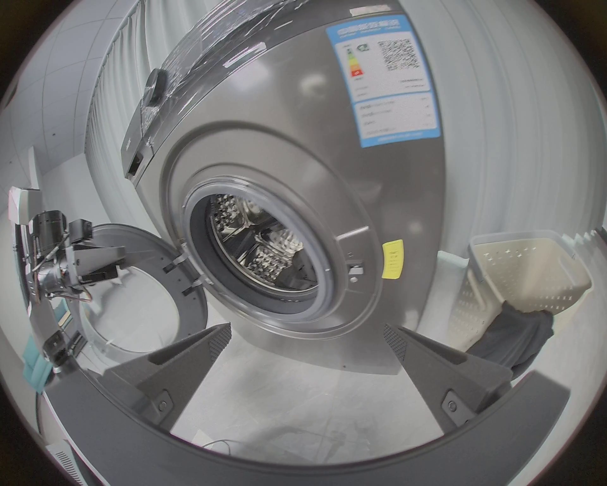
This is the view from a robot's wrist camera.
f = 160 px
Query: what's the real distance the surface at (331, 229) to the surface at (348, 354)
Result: 352 mm.
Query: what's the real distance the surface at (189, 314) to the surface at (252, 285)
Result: 200 mm.
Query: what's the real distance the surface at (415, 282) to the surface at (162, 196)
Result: 461 mm.
